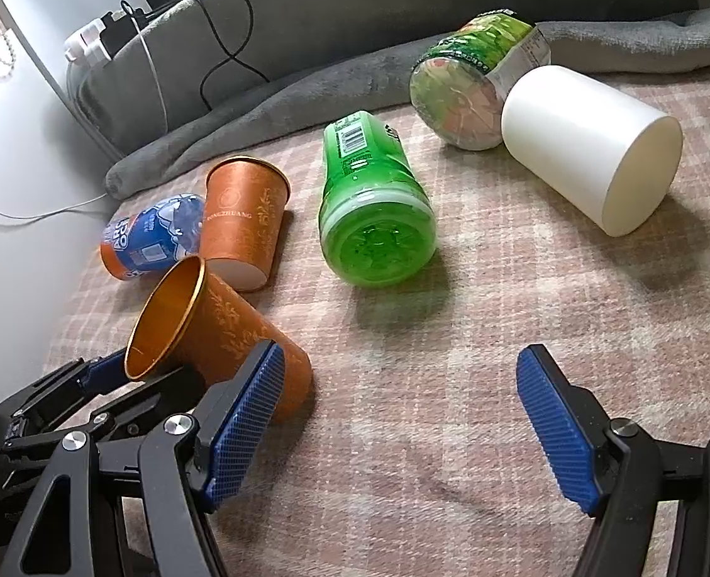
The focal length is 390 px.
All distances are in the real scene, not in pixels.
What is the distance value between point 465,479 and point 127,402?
5.77 inches

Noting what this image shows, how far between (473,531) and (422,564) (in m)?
0.03

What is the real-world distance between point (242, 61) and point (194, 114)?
0.410 feet

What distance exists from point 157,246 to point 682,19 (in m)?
0.52

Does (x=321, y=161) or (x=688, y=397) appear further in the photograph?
(x=321, y=161)

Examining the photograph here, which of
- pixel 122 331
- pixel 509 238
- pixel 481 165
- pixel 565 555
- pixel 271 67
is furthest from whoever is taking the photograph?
pixel 271 67

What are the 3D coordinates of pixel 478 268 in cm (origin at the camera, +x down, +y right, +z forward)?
(-1.1, 7.1, 21.6)

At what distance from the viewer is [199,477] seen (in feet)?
0.23

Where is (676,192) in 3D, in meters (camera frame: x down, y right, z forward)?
(-0.054, 0.197, 0.173)

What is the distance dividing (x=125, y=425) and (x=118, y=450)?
0.06 meters

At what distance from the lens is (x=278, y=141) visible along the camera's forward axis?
16.07 inches

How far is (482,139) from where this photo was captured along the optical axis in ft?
0.81

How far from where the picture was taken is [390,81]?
326 millimetres

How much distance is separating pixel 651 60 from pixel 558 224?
189mm

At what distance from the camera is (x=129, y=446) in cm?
8.0

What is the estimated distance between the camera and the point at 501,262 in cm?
21.1

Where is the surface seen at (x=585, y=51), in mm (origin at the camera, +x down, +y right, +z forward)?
(-191, 185, 231)

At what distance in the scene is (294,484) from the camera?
0.625ft

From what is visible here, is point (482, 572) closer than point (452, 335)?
Yes

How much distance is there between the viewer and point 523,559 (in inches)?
4.91

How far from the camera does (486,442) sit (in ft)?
0.53

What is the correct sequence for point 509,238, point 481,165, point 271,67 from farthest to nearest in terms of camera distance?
point 271,67, point 481,165, point 509,238

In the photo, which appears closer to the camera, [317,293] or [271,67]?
[317,293]
